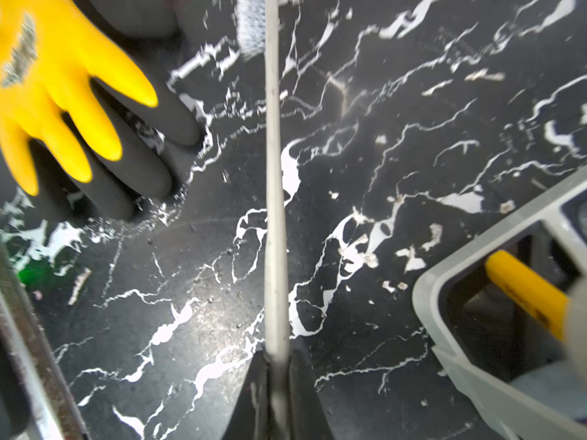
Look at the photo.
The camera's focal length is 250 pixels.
Q1. Give the range difference of the spot at 454,175 relative to the spot at 446,412. Use millimetres. Return JSON.
A1. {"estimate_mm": 20}

Q2. Compute the norm of the vector from the spot at 519,349 to the spot at 446,412. Use millimetres. Return JSON.
A2. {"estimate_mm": 44}

Q3. checking depth order, the spot at 171,316 or the spot at 448,25 nearer the camera? Return JSON.
A3. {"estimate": "spot at 171,316"}

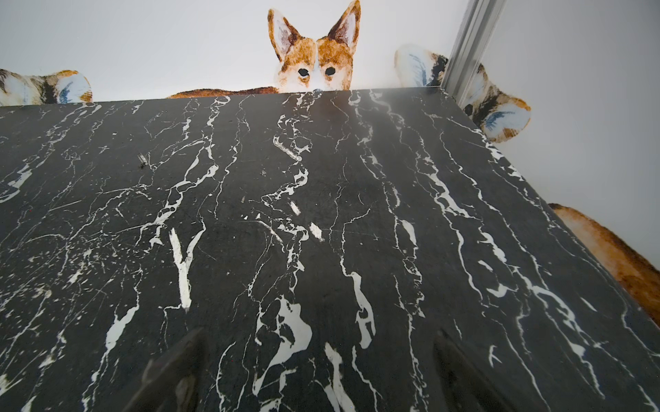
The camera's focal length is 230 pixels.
Q4. Give the range difference of the spot at 363,156 relative to the spot at 414,253. Use millimetres. Return JSON.
A4. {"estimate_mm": 85}

Q5. Compute the norm of the vector from the spot at 414,253 to the spot at 361,117. Use millimetres. Return JSON.
A5. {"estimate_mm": 214}

Q6. checking depth order, the spot at 432,357 or the spot at 361,117 nearer the camera? Return JSON.
A6. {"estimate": "spot at 432,357"}

